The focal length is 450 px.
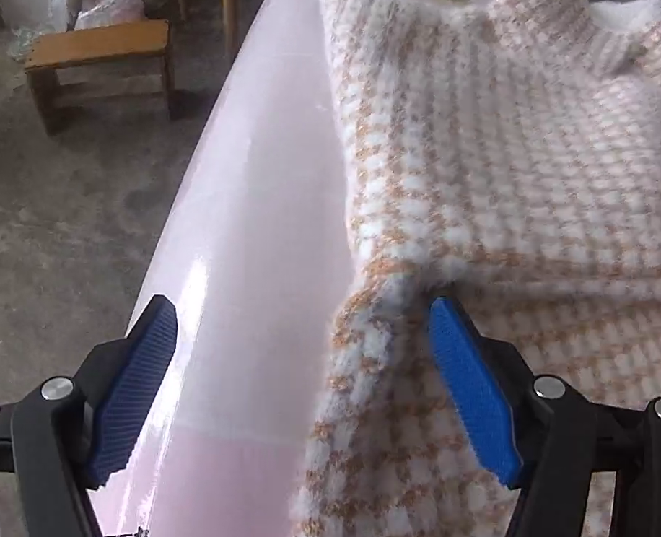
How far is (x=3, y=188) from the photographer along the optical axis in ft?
2.308

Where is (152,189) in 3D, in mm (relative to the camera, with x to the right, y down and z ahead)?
(-327, -138, 760)

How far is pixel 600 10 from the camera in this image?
310 mm

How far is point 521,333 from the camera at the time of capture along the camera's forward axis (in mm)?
150

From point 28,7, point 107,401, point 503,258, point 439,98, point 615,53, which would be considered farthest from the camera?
point 28,7

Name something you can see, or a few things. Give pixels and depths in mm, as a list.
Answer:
- fuzzy white-and-tan houndstooth coat (553, 164): 176 mm
- pale pink table (244, 164): 195 mm
- low wooden stool (99, 45): 681 mm

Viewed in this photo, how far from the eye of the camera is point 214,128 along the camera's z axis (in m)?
0.225

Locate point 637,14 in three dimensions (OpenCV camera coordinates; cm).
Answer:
(28.9, -21.3, 28.4)

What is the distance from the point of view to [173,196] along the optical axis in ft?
2.497

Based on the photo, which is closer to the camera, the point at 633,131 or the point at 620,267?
the point at 620,267

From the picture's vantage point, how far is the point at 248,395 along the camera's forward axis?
139mm

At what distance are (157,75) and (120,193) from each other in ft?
0.876

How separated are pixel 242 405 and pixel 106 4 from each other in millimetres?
1054

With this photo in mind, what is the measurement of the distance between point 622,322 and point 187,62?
106.1cm

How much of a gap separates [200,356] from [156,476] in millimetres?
45

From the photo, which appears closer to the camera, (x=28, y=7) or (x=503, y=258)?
(x=503, y=258)

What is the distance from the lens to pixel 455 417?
0.135 m

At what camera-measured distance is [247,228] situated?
176mm
